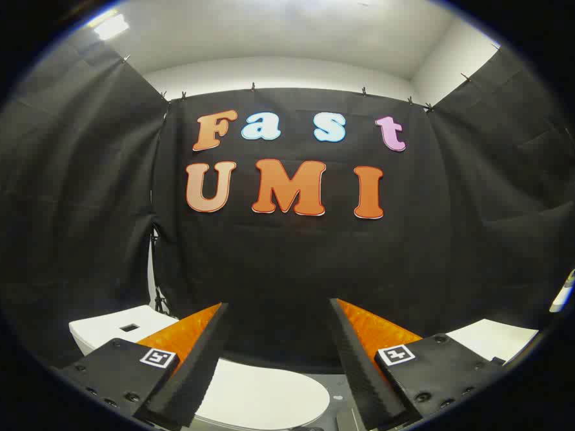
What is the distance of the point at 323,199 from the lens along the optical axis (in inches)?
43.10

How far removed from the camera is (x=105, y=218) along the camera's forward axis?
2.701 ft

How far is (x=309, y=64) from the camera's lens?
1433 millimetres

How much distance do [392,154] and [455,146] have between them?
1.687 feet

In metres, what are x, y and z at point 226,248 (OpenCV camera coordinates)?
(-0.340, 0.207, 1.128)

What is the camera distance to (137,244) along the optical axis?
1.03m

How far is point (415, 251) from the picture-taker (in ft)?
3.41

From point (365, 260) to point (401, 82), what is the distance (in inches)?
74.89

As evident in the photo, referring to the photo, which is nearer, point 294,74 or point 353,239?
point 353,239

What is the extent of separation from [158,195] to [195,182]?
0.899 ft

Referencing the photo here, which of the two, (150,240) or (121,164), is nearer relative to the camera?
(121,164)

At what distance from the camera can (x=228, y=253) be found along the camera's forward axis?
112.5 centimetres

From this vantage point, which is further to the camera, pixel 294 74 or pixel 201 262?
pixel 294 74

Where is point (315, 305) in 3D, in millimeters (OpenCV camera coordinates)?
(156, 570, 1067)

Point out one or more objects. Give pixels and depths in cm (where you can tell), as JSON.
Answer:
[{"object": "stand leg", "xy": [158, 295], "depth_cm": 115.4}, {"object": "white tank", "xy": [110, 328]}]

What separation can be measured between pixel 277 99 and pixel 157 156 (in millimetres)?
874

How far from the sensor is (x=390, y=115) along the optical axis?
1115 millimetres

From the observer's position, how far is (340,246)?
1076mm
